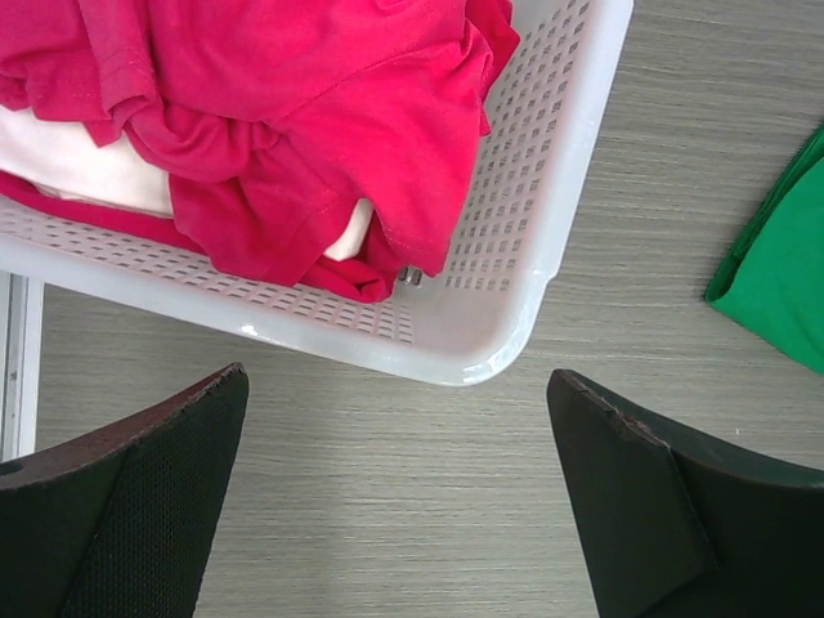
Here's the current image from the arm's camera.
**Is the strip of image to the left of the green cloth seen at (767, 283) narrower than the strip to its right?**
no

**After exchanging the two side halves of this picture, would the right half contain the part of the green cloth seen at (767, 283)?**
no

